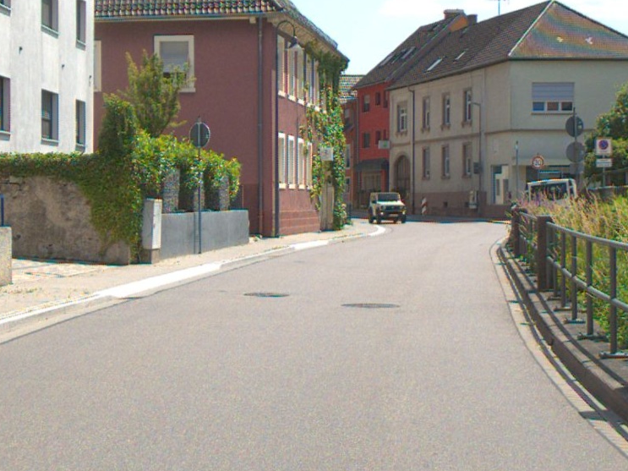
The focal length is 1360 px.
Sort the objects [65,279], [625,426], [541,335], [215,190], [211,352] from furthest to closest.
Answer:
[215,190] > [65,279] > [541,335] > [211,352] > [625,426]

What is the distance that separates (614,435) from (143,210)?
19.8m

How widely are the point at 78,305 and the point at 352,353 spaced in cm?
573

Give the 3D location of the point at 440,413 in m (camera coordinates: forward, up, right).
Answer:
(9.66, -1.19, 0.88)

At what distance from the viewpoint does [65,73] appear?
3803 centimetres

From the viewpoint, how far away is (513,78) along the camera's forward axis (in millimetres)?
79035

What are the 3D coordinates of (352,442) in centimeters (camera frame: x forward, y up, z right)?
(843, -121, 23)

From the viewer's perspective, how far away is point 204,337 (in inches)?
553

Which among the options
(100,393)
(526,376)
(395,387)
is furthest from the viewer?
(526,376)

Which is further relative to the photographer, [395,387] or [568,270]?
[568,270]

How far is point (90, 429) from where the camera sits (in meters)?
8.64

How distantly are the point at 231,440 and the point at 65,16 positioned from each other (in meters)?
31.0

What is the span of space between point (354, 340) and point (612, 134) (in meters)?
48.1

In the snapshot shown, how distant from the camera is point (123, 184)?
27.5 m

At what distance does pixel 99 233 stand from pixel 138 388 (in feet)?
56.7

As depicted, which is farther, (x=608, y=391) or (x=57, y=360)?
(x=57, y=360)

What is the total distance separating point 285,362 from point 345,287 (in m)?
9.93

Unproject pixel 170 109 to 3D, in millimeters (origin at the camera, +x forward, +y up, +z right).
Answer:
(40246, 3570, -4255)

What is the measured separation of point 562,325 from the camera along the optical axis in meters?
15.2

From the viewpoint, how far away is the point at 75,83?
129ft

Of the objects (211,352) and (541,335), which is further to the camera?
(541,335)

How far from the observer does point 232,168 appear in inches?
1570

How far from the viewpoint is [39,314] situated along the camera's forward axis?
52.3ft
